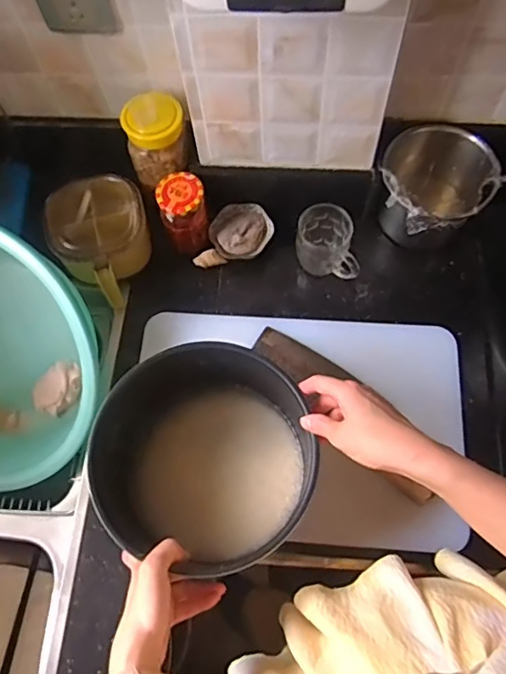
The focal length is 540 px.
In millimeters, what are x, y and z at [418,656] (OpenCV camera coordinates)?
(128, 247, 417)

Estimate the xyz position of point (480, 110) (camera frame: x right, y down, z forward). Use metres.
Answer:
(0.320, -0.318, 0.759)

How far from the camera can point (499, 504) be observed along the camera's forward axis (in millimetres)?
437

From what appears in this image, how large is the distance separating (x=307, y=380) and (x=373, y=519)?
222 millimetres

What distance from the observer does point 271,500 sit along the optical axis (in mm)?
649

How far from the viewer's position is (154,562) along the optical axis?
0.49 m

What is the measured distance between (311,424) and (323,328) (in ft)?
0.77

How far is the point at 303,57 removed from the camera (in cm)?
59.7

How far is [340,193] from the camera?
0.86m

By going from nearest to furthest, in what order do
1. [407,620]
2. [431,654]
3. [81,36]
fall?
[431,654], [407,620], [81,36]

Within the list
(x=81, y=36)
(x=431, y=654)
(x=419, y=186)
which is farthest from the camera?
(x=419, y=186)

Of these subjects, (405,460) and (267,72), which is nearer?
(405,460)

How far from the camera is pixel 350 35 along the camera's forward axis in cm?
56.5

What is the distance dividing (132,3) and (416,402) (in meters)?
0.61

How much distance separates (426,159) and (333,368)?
0.32m

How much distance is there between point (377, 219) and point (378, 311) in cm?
15.2

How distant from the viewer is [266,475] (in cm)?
66.6

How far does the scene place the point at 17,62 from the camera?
0.74m

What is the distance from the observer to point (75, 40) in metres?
0.69

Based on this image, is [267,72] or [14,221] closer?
[267,72]

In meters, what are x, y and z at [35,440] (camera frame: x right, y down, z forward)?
(-0.330, 0.158, 0.820)

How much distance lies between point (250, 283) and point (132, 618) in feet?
1.57

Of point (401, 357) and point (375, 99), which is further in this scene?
point (401, 357)
